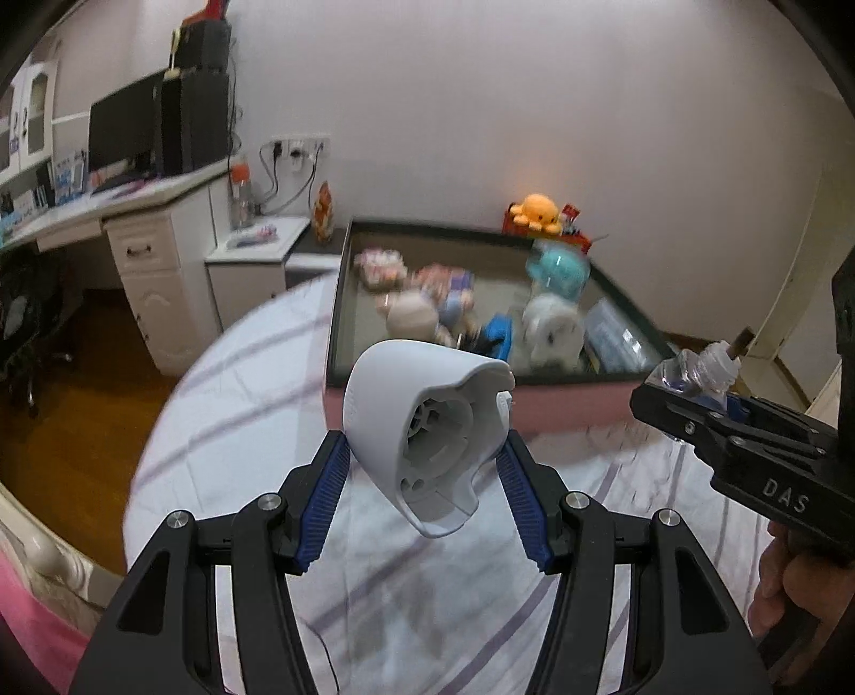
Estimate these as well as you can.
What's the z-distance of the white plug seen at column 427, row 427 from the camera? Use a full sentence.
Relative to the camera, the white plug seen at column 427, row 427 sits at a depth of 117 mm.
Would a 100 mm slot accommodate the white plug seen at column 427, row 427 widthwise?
yes
